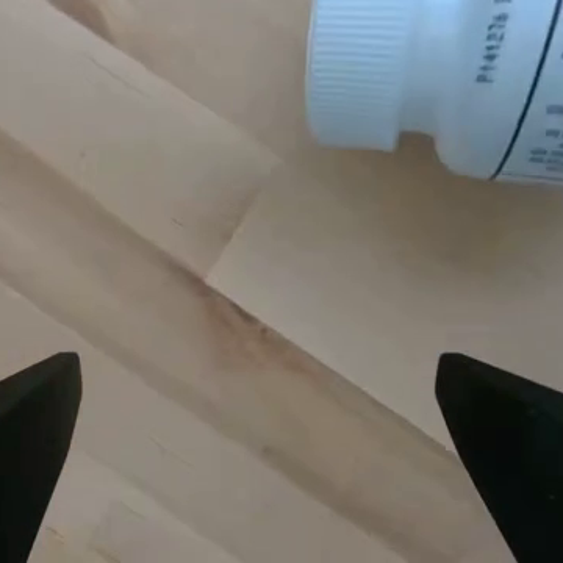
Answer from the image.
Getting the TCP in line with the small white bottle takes four centimetres right and six centimetres up.
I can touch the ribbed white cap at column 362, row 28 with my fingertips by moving one centimetre right, seven centimetres up and zero centimetres back.
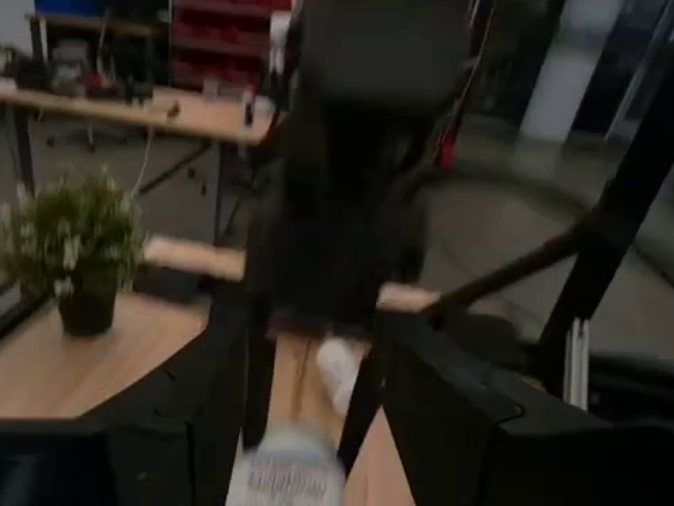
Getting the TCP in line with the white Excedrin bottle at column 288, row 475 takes zero centimetres left and eleven centimetres down.
